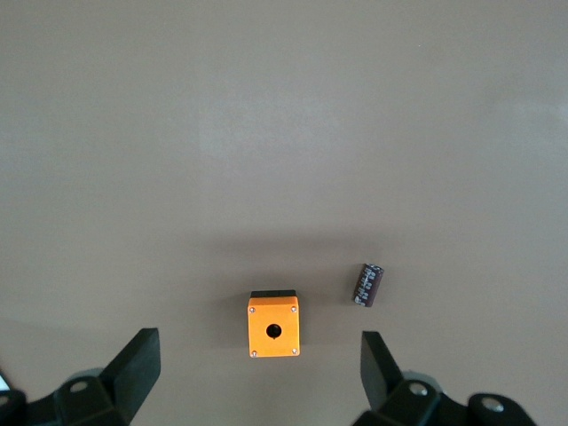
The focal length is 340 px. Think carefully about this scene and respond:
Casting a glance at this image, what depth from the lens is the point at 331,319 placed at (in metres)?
0.551

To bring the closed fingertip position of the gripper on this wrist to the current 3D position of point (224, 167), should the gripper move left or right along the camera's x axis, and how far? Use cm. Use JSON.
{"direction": "left", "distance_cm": 8.1}

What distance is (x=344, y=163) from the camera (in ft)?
1.700

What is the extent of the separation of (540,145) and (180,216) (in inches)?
22.18

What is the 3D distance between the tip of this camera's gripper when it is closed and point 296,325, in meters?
0.340

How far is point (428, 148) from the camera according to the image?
1.703 ft

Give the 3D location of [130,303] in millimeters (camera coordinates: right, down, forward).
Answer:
(-246, 141, 538)

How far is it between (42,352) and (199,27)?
55.9 cm

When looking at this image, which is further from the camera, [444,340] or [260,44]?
[444,340]

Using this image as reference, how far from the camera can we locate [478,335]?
0.562 meters

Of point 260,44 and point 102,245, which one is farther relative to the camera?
point 102,245

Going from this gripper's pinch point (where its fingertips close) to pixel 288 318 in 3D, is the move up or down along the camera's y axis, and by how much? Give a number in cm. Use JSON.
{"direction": "down", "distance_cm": 8.7}

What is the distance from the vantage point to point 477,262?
545mm

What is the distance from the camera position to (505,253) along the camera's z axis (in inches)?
21.45

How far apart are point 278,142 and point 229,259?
0.194 m

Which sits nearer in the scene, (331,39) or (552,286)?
(331,39)

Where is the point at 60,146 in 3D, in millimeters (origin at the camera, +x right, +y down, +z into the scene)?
(-333, -100, 503)

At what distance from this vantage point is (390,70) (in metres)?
0.502

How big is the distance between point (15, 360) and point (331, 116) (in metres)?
0.628

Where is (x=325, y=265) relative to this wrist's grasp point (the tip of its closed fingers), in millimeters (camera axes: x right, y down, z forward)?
(72, 21, 375)

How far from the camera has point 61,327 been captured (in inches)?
21.25

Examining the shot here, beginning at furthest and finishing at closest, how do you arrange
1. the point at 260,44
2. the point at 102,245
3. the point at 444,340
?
the point at 444,340 > the point at 102,245 > the point at 260,44

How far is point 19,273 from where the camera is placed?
0.526 metres

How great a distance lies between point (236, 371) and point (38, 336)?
319 millimetres

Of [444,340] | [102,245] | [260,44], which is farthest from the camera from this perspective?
[444,340]

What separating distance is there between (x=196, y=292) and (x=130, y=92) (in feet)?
1.032

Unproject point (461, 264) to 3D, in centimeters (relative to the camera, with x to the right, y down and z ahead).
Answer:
(28.0, 7.9, 54.5)
